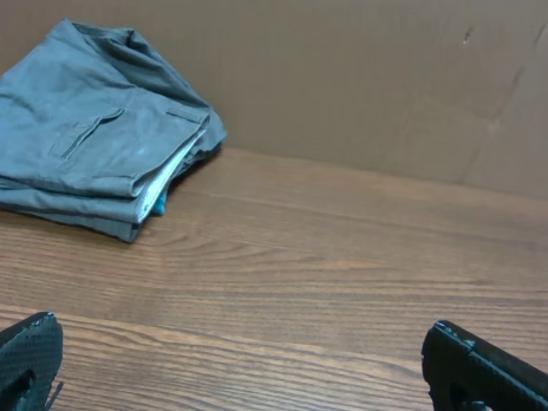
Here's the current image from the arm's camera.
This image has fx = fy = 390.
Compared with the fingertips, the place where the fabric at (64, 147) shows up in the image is higher.
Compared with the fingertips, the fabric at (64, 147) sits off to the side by 19cm left.
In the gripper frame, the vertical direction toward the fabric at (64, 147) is down.
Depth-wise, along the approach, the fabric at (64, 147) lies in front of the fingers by 31cm.
